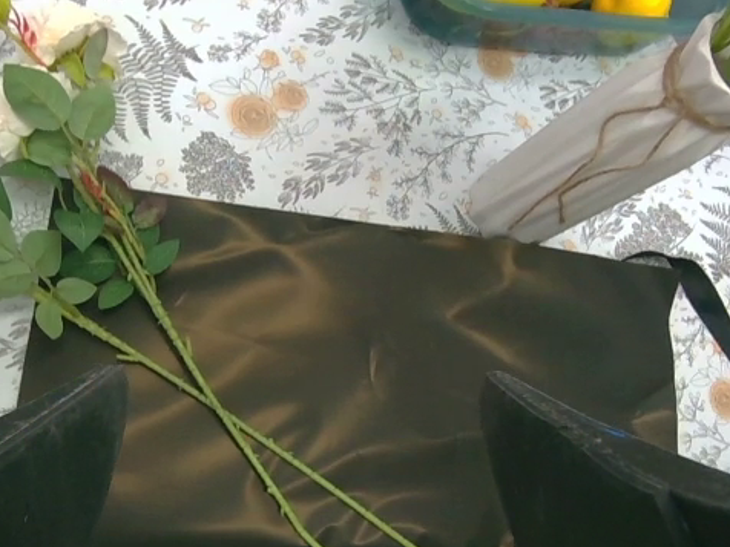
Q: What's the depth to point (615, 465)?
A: The camera is 0.089 m from point (615, 465).
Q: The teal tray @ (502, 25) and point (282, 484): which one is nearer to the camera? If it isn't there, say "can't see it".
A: Point (282, 484) is nearer the lens.
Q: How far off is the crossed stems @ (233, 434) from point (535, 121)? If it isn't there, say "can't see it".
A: Roughly 0.425 m.
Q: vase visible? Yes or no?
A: yes
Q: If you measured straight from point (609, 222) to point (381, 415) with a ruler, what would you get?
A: About 0.317 m.
